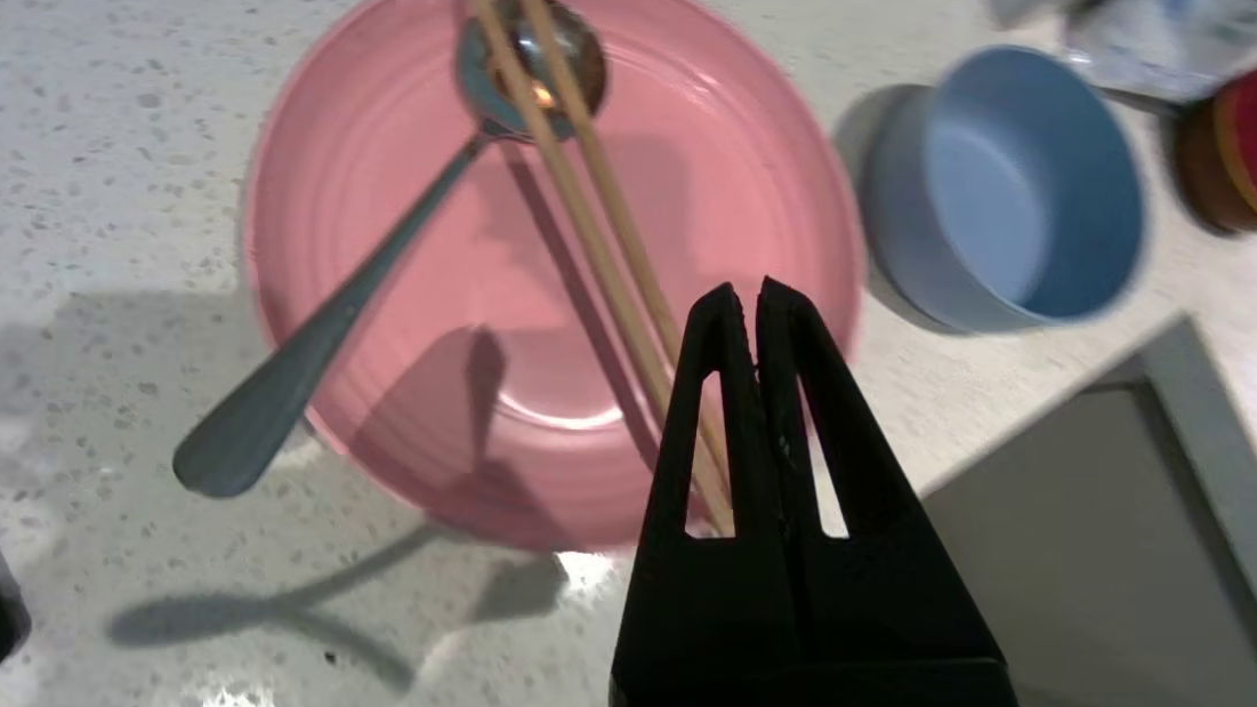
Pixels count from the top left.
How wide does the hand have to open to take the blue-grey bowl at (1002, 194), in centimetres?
Around 11.4 cm.
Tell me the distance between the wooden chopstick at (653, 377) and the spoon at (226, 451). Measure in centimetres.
Around 12.5 cm.
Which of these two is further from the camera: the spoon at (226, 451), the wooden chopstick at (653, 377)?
The wooden chopstick.
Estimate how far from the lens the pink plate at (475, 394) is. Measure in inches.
Around 9.4 in.
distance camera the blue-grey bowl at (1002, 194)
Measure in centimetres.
Around 33.0 cm.
